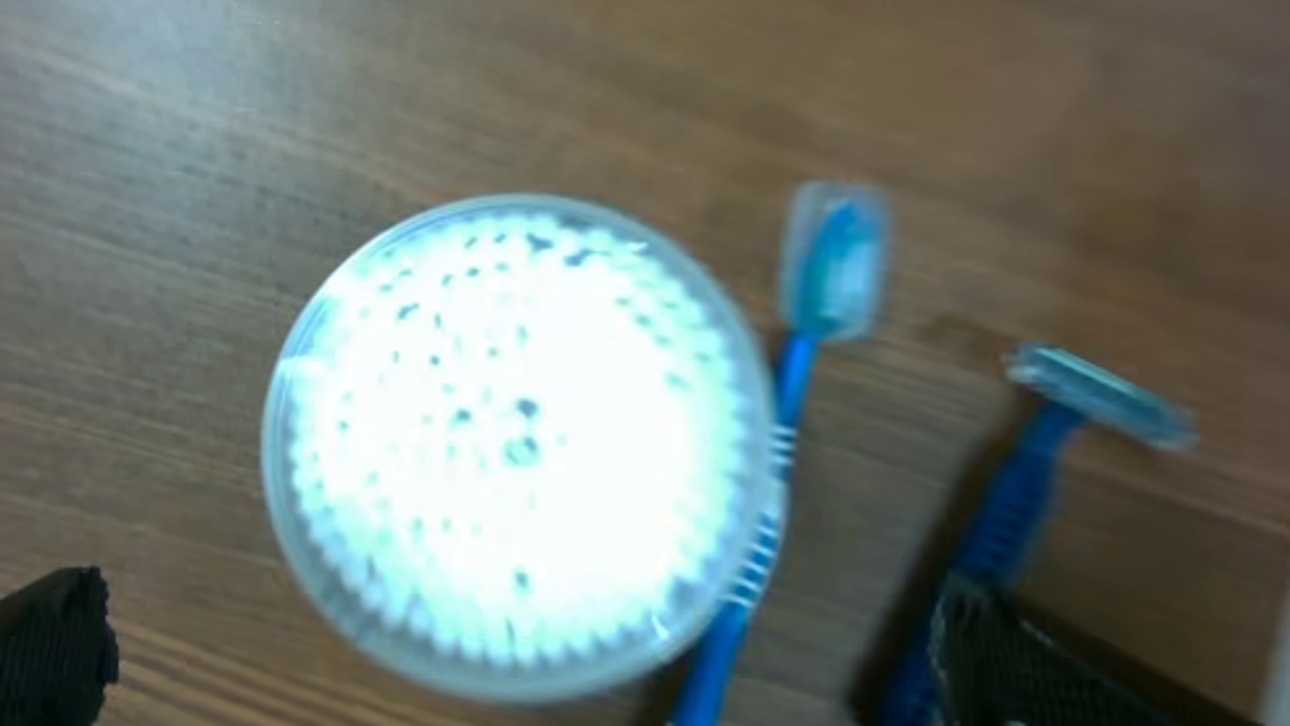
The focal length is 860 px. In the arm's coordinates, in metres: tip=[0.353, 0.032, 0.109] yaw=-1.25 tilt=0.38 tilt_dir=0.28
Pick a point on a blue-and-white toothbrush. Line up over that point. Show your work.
Blue-and-white toothbrush: pixel (832, 267)
Spot straight below the gripper: (516, 501)
Offset right in the picture ≈ 0.072 m
Offset up in the picture ≈ 0.037 m
Picture right, in the arm's axes = (cos(yaw), sin(yaw)) = (cos(-1.25), sin(-1.25)) = (0.315, -0.949)
Picture up, in the arm's axes = (-sin(yaw), cos(yaw)) = (0.949, 0.315)
Move = offset right × picture right + offset up × picture up = 0.072 × (0.315, -0.949) + 0.037 × (0.949, 0.315) = (0.058, -0.057) m
New position = tip + move = (0.353, 0.032) + (0.058, -0.057) = (0.411, -0.025) m
Distance to move = √(0.058² + (-0.057)²) = 0.081 m
Already lined up (within 0.02 m)? 0.081 ≥ 0.02, so no
